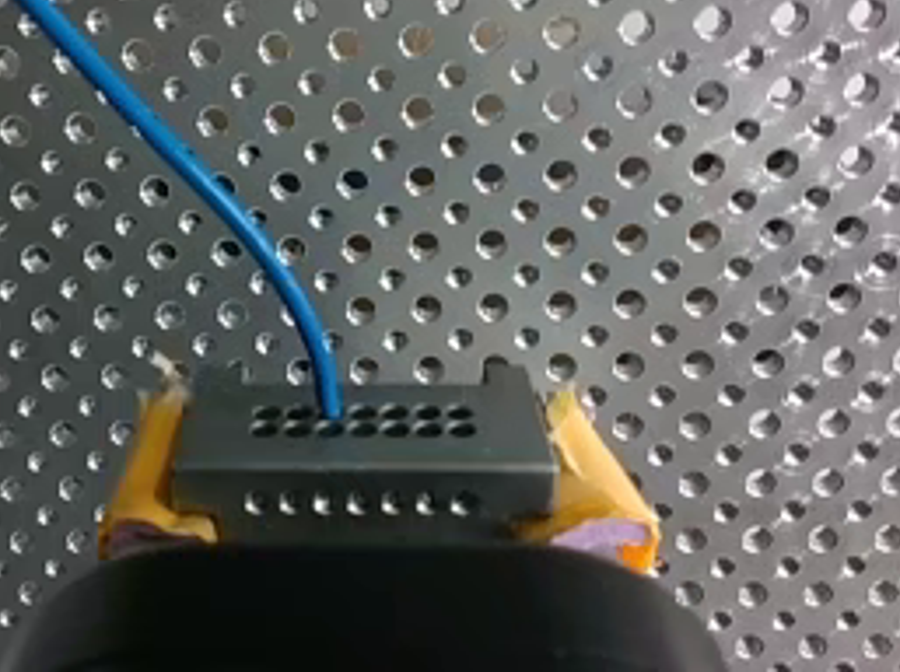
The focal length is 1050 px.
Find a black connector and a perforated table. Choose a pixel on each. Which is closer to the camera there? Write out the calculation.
Black connector: pixel (365, 439), depth ≈ 11.6 cm
Perforated table: pixel (730, 183), depth ≈ 30.0 cm
Depths: 11.6 < 30.0
Closer to the camera: black connector
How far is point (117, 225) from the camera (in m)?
0.321
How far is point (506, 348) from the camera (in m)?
0.323
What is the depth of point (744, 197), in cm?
30.5
